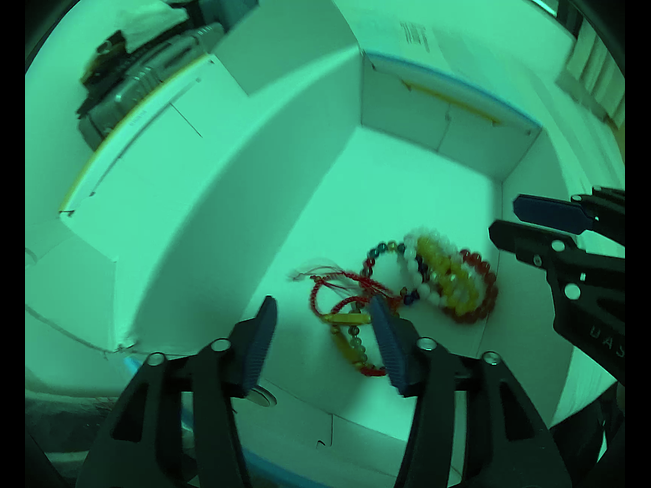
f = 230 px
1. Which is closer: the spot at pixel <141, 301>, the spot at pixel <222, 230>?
the spot at pixel <141, 301>
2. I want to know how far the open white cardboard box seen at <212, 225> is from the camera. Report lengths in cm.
about 12.5 cm
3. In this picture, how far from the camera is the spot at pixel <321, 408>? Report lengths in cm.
about 16.4 cm
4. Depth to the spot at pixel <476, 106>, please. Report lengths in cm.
about 17.7 cm
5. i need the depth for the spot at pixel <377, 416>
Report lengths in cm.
about 15.7 cm
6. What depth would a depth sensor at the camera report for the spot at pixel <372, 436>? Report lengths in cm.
about 13.9 cm
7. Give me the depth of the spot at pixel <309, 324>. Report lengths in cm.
about 19.5 cm
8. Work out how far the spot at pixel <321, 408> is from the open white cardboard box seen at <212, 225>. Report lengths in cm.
about 17.0 cm
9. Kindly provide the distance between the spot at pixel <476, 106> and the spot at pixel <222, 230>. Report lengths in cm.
about 27.6 cm
